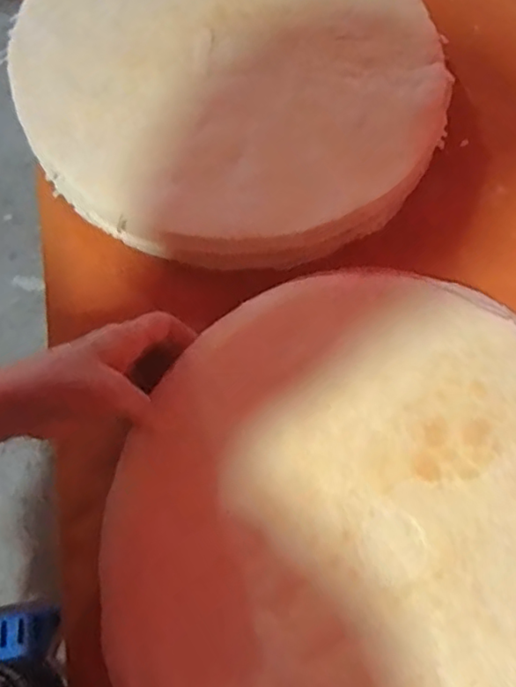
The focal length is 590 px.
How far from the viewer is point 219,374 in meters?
0.420

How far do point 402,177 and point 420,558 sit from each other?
285mm

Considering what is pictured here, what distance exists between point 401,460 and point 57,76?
16.29 inches

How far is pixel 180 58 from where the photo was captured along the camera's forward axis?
0.496 m

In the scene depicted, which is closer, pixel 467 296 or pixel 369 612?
pixel 369 612

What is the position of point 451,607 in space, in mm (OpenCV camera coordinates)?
(128, 171, 413)

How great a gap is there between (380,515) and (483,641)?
97 millimetres

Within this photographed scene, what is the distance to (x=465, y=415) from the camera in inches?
17.56

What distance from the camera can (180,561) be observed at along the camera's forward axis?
40.3cm

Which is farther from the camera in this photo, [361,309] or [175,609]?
[361,309]

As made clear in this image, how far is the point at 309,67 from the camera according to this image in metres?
0.501

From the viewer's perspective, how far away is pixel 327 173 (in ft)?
1.524

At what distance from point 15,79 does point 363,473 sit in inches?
16.72

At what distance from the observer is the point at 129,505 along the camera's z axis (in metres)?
0.402

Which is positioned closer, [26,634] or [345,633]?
[345,633]

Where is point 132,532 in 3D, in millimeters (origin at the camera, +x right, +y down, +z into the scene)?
(-79, 118, 401)

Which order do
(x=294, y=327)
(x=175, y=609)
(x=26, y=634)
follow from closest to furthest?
(x=175, y=609) → (x=294, y=327) → (x=26, y=634)

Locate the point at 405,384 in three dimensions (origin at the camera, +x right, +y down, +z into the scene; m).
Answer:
(0.111, 0.029, 0.449)

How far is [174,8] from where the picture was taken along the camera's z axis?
1.676 ft

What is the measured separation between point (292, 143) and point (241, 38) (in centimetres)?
12.4

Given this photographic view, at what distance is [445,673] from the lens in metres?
0.401

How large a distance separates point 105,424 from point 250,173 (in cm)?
21.9

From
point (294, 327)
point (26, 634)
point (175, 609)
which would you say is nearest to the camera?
point (175, 609)
